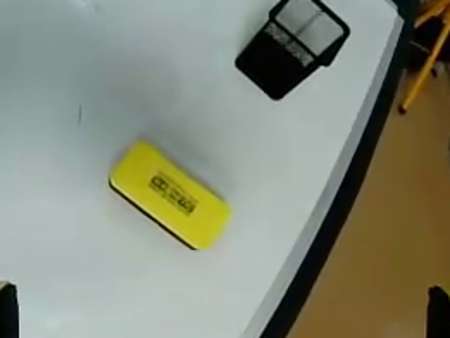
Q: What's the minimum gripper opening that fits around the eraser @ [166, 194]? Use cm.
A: 5.1
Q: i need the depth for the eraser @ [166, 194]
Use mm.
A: 314
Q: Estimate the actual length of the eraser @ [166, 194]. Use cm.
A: 11.5
